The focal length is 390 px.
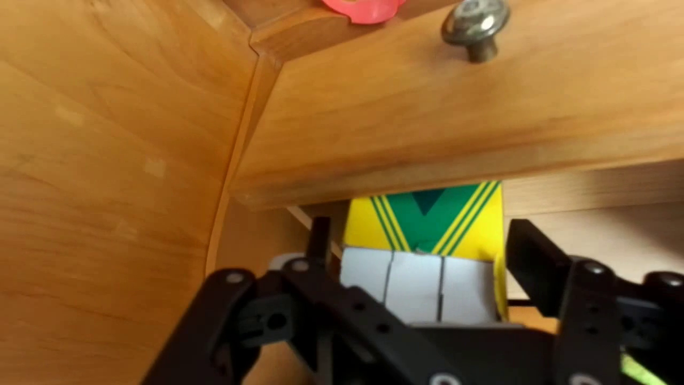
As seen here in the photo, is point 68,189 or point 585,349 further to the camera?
point 68,189

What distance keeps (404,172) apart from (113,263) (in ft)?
0.616

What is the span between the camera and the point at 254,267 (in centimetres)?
30.9

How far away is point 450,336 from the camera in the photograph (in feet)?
0.303

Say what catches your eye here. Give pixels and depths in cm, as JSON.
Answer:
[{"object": "green-and-yellow crayon box", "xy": [433, 219], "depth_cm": 14.3}]

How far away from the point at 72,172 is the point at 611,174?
0.945 feet

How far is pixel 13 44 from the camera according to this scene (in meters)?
0.198

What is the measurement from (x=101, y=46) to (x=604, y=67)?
0.259m

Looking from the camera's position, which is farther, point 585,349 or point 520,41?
point 520,41

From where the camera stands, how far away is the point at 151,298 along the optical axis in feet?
0.800

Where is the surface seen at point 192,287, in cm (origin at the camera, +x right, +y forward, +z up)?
(-10.5, 27.0, -6.4)

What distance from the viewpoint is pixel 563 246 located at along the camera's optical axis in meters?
0.232

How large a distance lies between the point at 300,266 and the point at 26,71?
7.51 inches

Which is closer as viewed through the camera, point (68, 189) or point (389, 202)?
point (389, 202)

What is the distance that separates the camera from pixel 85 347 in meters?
0.209

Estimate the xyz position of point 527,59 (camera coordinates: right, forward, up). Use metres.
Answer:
(0.057, 0.124, 0.042)

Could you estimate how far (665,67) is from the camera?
102 mm

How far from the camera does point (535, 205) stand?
239 mm
